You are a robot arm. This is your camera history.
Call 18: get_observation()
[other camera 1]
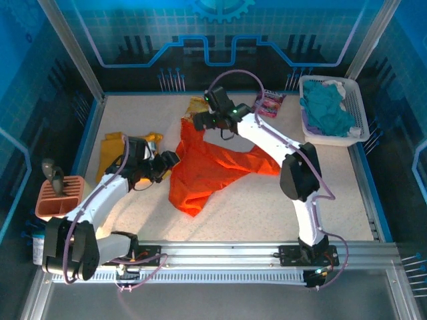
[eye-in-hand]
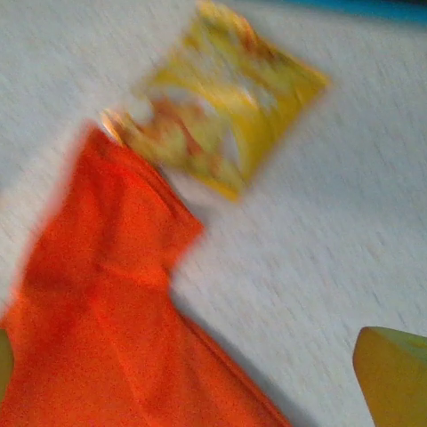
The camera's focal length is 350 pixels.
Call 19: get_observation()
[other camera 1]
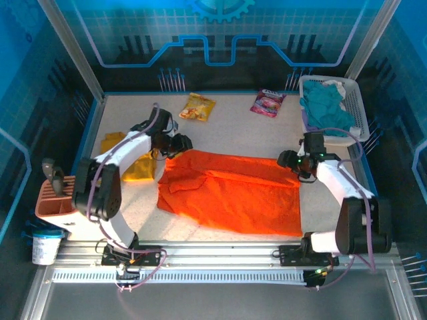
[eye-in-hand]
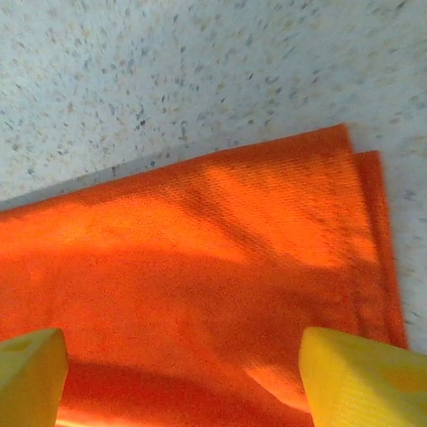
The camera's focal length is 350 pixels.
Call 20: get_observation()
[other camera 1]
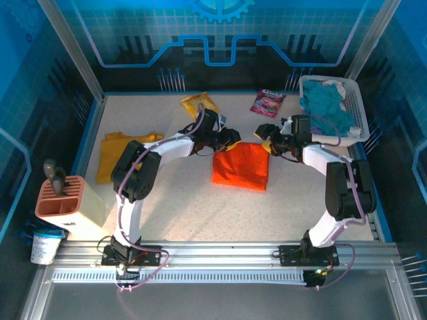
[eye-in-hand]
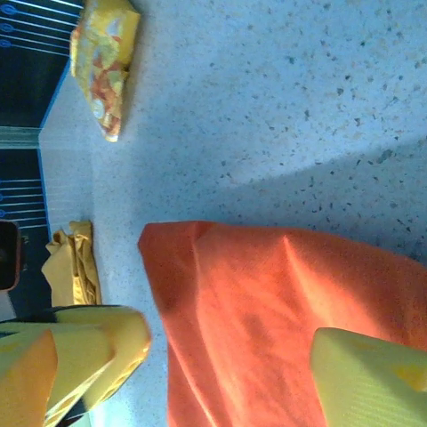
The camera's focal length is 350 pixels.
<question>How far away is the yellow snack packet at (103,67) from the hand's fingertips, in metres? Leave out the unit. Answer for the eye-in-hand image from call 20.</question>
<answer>0.322</answer>
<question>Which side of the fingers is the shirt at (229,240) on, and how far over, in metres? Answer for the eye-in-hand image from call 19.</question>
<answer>right: 0.020</answer>
